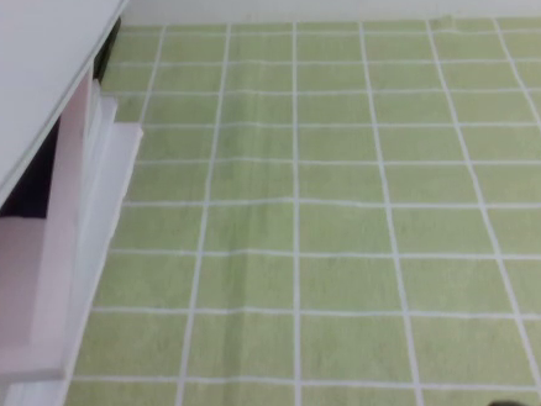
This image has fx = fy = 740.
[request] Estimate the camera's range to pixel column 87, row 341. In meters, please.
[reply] 0.33 m
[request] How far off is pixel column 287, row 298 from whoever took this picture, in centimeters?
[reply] 35 cm
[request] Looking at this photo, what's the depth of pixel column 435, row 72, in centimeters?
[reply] 51 cm
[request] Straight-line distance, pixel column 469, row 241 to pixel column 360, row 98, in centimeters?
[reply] 14 cm
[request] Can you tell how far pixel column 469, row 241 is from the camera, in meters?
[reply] 0.38 m
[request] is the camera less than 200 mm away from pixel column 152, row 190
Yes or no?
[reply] no
